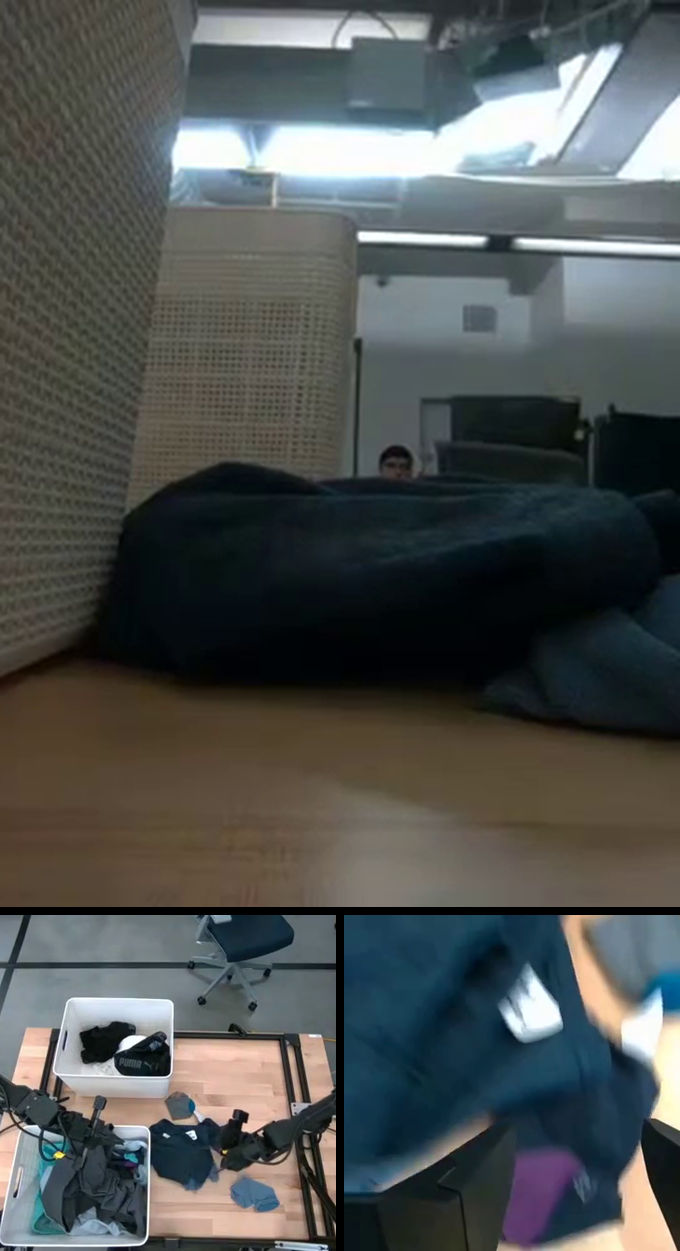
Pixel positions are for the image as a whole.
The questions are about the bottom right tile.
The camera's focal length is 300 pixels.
Taking depth into account, the surface at <674, 1208> and the garment located at <610, 1116> are 9.8 centimetres apart.
The distance between the lens and the surface at <515, 1020> is 18.8 centimetres.
Seen from the camera, the surface at <458, 1137> lies further off than the surface at <674, 1208> by about 9.2 centimetres.
The surface at <662, 1199> is at a depth of 8.4 centimetres.
Measured in 3D, the distance from the surface at <662, 1199> to the surface at <508, 1071> is 10.4 centimetres.
In the real scene, the surface at <458, 1137> and the surface at <621, 1117> are separated by 9.5 centimetres, point to point.
The camera is separated from the garment located at <610, 1116> by 17.5 centimetres.
